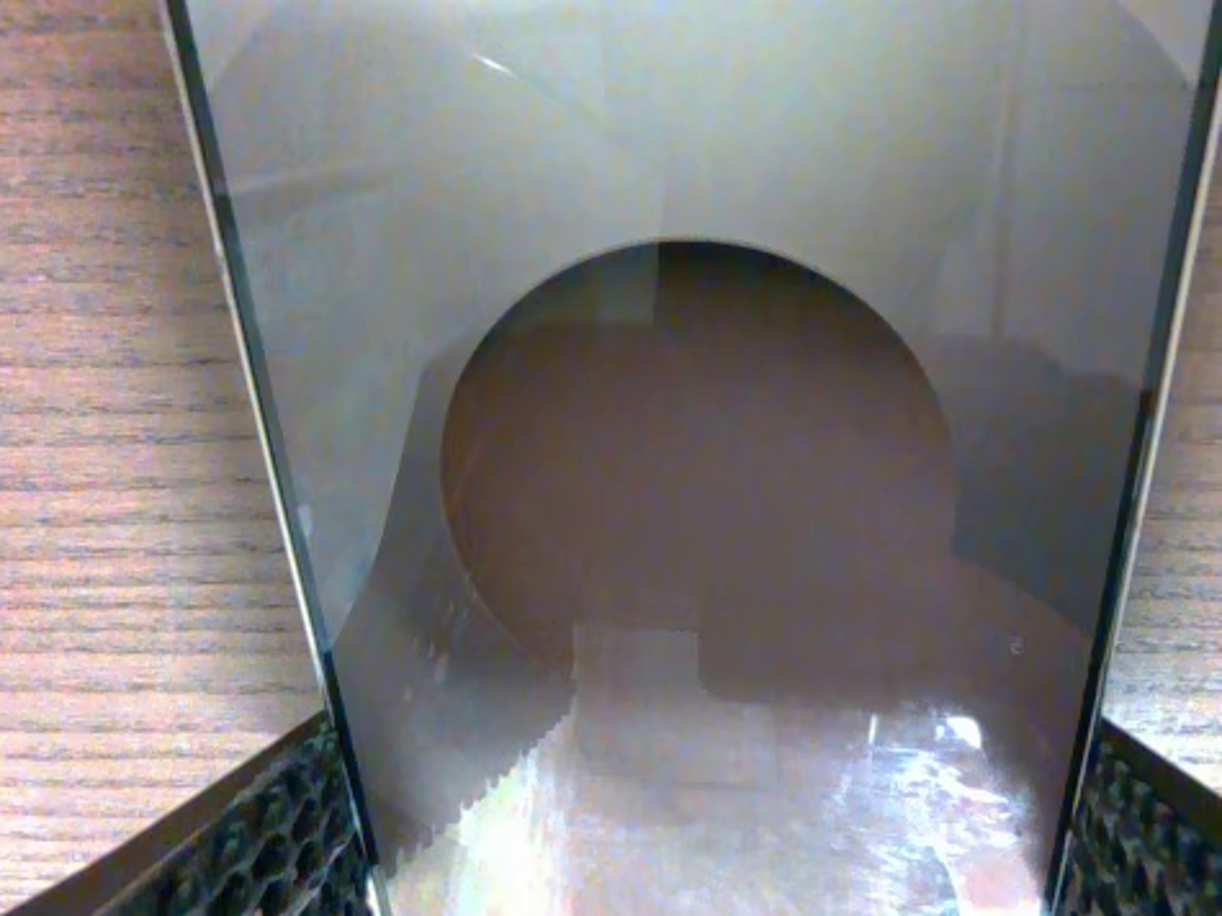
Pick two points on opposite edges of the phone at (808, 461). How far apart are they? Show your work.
Actual span ≈ 8.2 cm
Opposite edges: (268, 461), (1148, 461)
Apparent span = 1148 − 268 = 880 px
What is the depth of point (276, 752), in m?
0.079
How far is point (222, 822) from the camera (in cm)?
6.8
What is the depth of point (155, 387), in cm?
8.0
